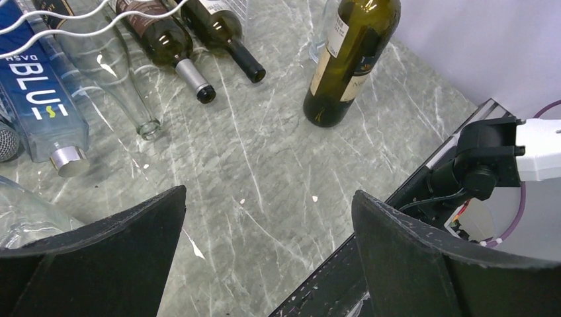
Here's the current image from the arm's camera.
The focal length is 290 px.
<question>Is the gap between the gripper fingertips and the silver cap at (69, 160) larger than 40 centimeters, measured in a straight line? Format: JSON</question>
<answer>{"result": false}</answer>
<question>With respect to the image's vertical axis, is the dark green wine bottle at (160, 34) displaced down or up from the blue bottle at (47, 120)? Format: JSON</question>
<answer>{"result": "up"}</answer>
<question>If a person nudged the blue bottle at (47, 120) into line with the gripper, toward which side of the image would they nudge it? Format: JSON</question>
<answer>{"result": "right"}</answer>
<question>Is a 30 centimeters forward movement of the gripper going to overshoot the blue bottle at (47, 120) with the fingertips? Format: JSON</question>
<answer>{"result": true}</answer>
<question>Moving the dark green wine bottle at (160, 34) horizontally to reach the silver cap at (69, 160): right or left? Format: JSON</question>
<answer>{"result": "left"}</answer>
